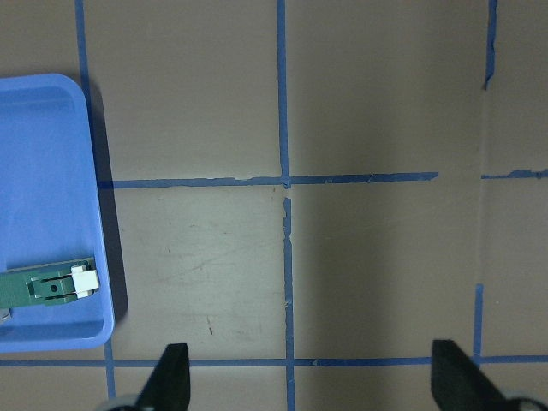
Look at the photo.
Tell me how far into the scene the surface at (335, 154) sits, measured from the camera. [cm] 48.1
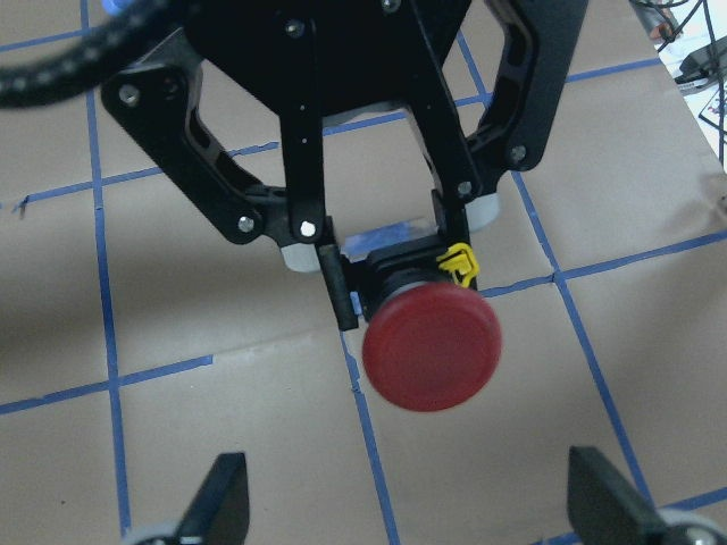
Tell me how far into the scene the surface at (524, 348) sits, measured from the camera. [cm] 54.0
